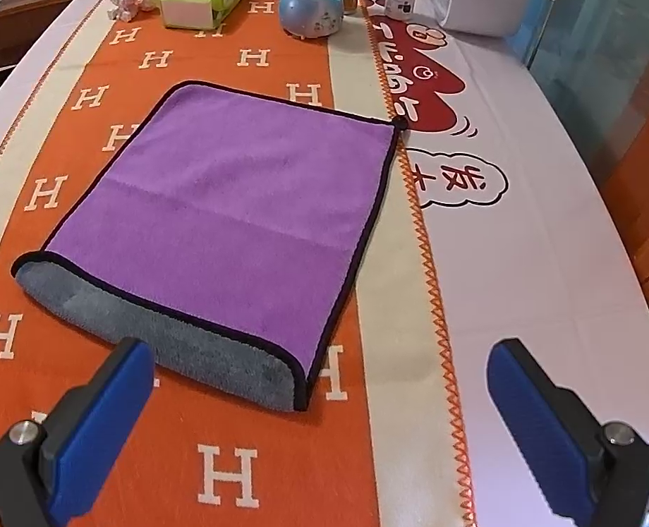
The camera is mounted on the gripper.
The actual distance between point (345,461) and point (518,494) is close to 145 millimeters.
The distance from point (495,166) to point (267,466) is 405 millimeters.
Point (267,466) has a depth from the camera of 296 millimeters.
